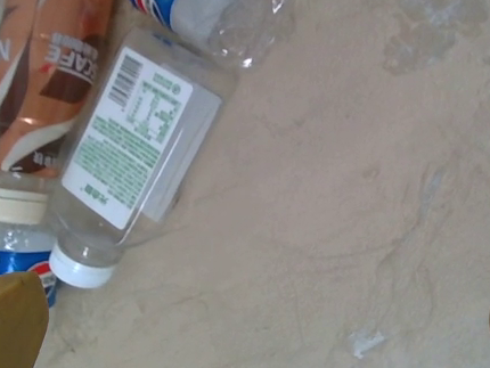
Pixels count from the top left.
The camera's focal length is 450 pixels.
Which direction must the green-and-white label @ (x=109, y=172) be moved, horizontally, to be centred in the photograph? right
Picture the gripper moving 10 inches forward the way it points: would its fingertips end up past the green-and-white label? yep
